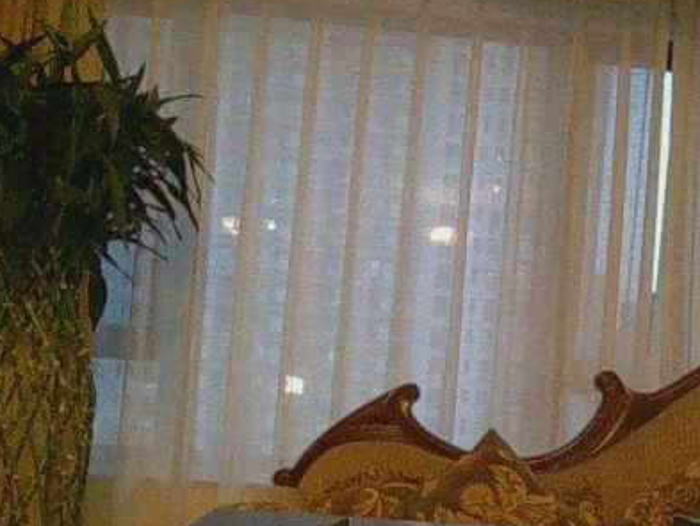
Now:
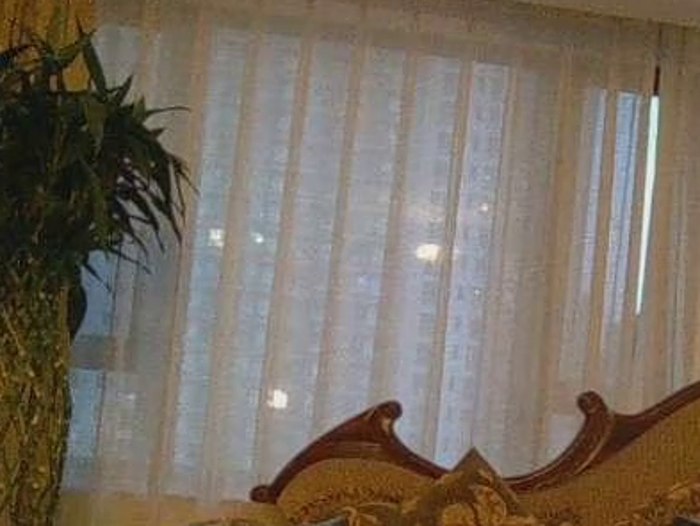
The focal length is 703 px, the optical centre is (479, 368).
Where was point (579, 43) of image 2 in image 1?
[591, 19]
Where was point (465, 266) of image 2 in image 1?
[480, 248]
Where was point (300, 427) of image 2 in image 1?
[319, 411]
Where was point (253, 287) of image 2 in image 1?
[270, 274]
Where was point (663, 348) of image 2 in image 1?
[680, 326]
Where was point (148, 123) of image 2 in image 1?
[162, 112]
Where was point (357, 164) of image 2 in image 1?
[369, 148]
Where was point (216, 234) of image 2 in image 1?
[229, 221]
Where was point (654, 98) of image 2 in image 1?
[667, 74]
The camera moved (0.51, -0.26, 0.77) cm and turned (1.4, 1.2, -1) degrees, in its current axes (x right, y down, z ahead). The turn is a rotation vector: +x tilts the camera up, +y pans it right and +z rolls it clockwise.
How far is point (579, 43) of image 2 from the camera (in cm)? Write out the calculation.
In image 1: (591, 19)
Lens distortion: small
Without the rotation = (591, 19) rotated by (-1.4, -1.2, 1) degrees = (581, 43)
Parallax in x = 581 − 579 = 2 px, too small to triangulate
Depth by eye ≈ 255.0 cm
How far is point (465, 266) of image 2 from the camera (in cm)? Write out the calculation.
In image 1: (480, 248)
Lens distortion: small
Without the rotation = (480, 248) rotated by (-1.4, -1.2, 1) degrees = (467, 265)
Parallax in x = 467 − 465 = 2 px, too small to triangulate
Depth by eye ≈ 250.5 cm
